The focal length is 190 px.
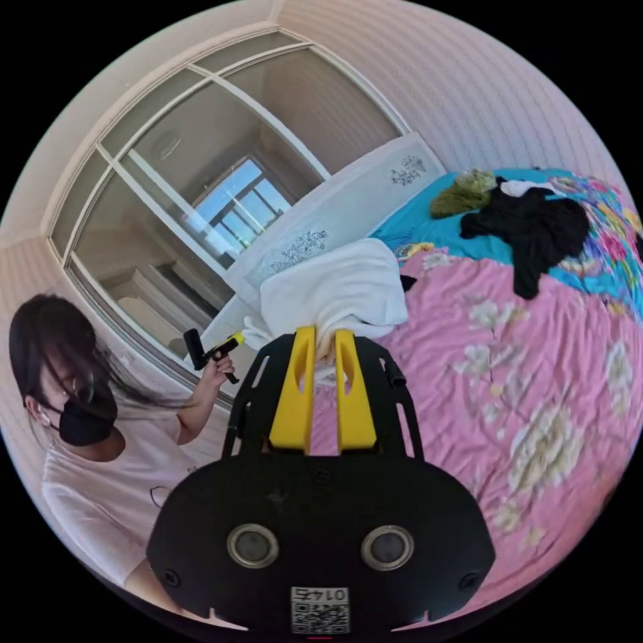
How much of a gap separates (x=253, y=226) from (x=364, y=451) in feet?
4.044

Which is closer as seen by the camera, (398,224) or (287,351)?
(287,351)

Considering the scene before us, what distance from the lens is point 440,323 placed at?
0.432m

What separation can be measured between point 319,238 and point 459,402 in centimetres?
99.5

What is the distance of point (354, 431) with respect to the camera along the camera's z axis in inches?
2.45

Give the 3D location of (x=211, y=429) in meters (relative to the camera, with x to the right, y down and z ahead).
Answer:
(-0.891, 0.790, 1.225)

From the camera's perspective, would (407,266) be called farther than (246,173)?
No

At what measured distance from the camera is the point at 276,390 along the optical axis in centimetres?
7.7

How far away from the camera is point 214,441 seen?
3.837 feet

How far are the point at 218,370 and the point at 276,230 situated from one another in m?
0.794

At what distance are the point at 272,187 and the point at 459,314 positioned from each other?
1.182m

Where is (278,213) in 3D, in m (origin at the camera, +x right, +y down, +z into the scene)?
(-0.279, -0.709, 1.008)

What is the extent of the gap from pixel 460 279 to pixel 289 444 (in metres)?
0.599

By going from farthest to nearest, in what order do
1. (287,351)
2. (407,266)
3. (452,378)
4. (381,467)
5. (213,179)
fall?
(213,179), (407,266), (452,378), (287,351), (381,467)

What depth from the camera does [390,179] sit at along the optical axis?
36.39 inches

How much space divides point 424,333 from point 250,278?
92.0 cm

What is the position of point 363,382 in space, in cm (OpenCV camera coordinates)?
(1.8, 2.3, 8.1)

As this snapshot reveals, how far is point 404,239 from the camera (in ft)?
2.669

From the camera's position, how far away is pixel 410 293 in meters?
0.567

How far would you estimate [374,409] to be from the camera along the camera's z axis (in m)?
0.069

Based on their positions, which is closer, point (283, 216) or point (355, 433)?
point (355, 433)

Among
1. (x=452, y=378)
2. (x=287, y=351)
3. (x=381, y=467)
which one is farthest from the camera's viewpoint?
(x=452, y=378)

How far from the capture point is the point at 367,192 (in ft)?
3.075
